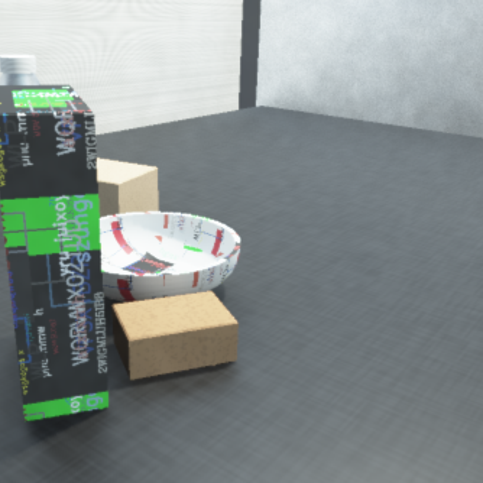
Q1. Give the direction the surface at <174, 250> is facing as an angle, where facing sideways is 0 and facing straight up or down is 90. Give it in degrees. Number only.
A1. 55

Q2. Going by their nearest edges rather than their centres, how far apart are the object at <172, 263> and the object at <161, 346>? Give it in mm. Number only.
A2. 8

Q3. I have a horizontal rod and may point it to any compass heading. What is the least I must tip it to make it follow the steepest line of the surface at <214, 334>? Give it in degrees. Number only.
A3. 89

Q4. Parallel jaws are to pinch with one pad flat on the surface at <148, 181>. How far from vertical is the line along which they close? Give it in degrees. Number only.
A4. 89

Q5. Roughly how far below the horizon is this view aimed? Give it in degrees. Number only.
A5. 21

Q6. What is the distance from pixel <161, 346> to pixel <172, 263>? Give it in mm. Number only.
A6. 124

